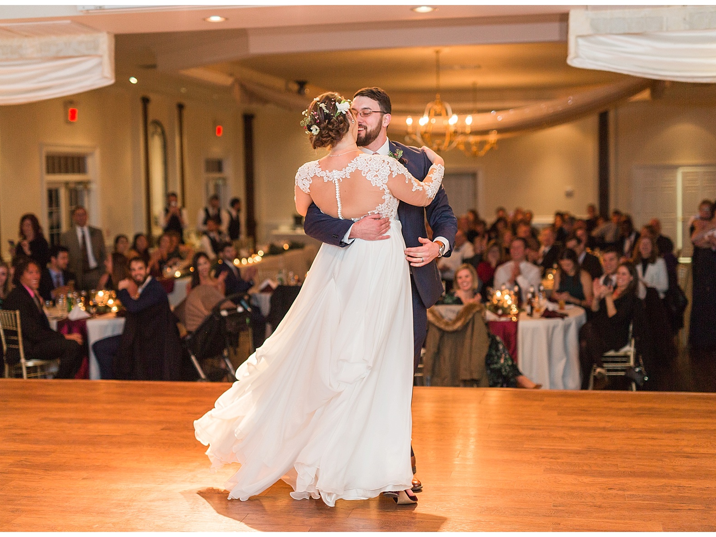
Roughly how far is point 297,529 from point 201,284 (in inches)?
156

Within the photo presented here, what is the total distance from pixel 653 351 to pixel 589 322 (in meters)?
0.67

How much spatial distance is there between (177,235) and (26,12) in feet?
17.7

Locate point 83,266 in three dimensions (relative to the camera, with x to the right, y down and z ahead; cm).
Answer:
(-325, -2, 965)

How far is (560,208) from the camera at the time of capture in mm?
16580

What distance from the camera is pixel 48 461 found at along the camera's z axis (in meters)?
3.73

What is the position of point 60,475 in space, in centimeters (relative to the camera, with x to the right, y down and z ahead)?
(-129, 90, 353)

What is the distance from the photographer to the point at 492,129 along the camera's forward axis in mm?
11758

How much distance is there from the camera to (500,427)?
424cm

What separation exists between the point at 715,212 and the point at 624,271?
8.81 feet

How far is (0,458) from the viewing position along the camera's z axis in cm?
376

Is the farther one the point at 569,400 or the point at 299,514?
the point at 569,400

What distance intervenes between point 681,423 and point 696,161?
12174 mm

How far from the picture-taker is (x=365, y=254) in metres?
3.11

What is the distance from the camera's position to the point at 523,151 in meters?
16.8

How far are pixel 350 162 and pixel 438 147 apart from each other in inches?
346

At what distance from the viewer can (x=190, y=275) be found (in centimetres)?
923

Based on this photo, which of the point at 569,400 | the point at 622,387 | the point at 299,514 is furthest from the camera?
the point at 622,387

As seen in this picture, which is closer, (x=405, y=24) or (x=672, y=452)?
(x=672, y=452)

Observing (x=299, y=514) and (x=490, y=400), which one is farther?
(x=490, y=400)

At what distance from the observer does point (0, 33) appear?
5396mm

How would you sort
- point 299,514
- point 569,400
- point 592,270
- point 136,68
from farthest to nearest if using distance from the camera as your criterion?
point 136,68, point 592,270, point 569,400, point 299,514

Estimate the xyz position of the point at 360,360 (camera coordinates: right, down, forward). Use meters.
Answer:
(0.01, 0.34, 3.03)
